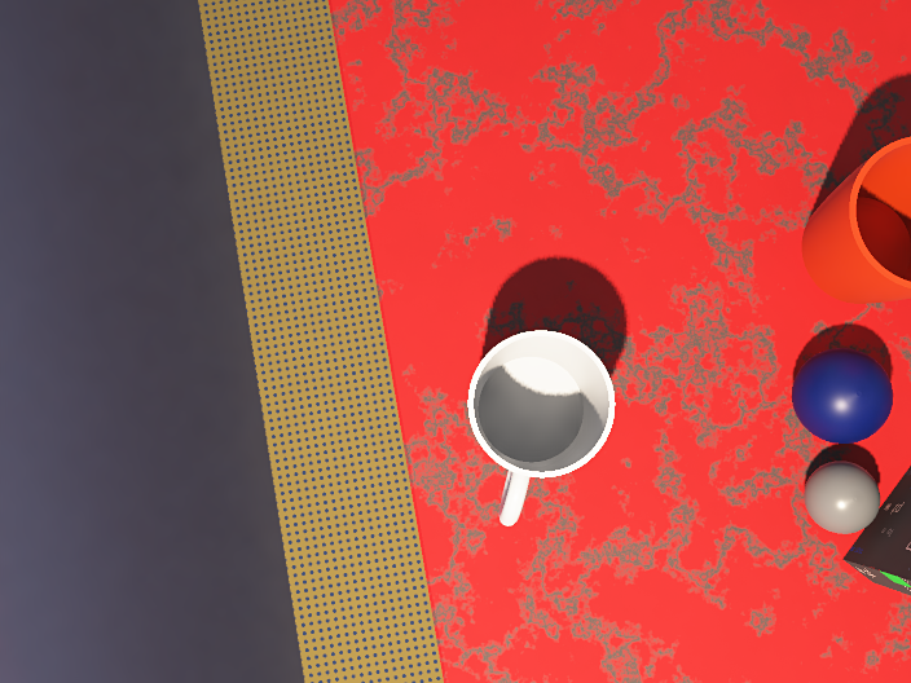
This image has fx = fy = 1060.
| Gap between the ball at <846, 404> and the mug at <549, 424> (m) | 0.12 m |
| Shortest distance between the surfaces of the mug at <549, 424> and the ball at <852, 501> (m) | 0.13 m |
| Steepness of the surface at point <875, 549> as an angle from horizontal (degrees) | 90° |
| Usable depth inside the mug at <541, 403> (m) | 0.10 m |
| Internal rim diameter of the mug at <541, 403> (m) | 0.07 m |
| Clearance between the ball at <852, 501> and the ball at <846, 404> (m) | 0.01 m |
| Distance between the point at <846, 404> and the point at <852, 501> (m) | 0.06 m |
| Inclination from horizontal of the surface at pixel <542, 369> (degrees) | 0° |
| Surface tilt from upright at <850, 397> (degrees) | 80° |
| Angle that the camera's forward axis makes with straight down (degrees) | 5° |
